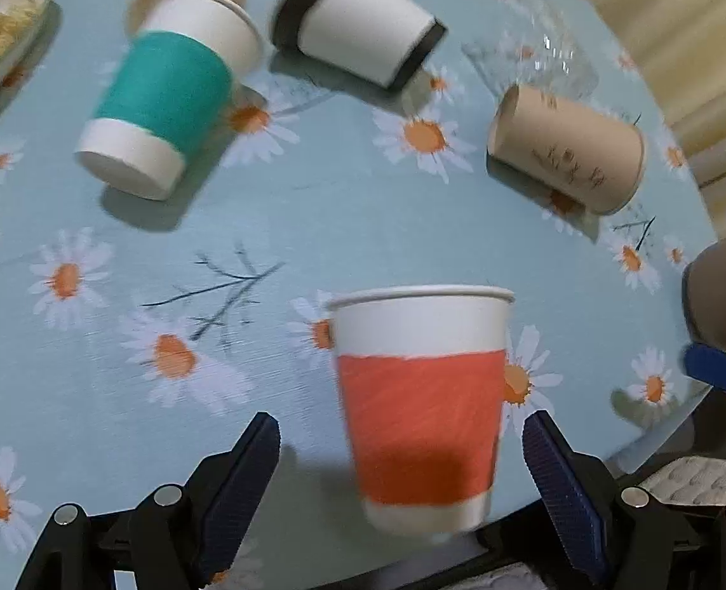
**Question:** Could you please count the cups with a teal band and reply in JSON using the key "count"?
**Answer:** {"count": 1}

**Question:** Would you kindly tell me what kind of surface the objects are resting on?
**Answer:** They are resting on a light blue surface with a floral pattern.

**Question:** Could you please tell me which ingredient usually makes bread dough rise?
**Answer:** Yeast

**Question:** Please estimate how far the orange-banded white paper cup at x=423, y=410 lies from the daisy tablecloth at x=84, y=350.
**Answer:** 6.4 inches

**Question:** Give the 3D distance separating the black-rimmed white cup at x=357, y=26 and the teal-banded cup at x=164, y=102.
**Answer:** 4.4 inches

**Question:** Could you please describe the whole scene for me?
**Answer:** Several cups in different colours are spread over a pale blue, flower-patterned surface, some upright and others lying on their sides. A white cup with an orange-red band stands near the middle, between two dark gripper fingers. A clear, transparent item is also visible near the top right.

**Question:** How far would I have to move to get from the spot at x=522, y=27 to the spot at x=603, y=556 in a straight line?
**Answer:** 16.0 inches

